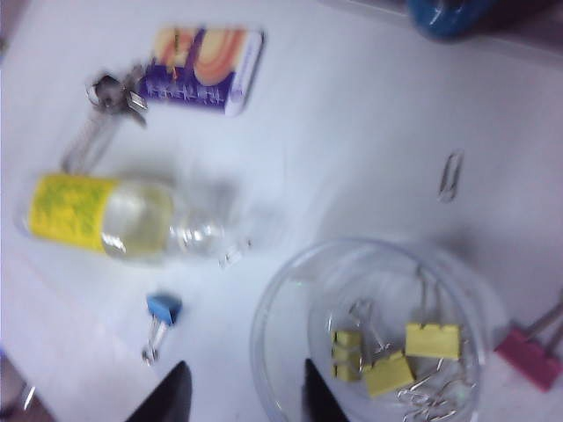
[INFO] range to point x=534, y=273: 20.0 centimeters
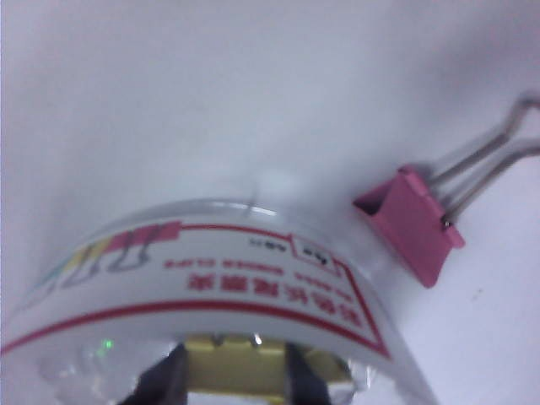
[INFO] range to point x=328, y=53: 8.1 centimeters
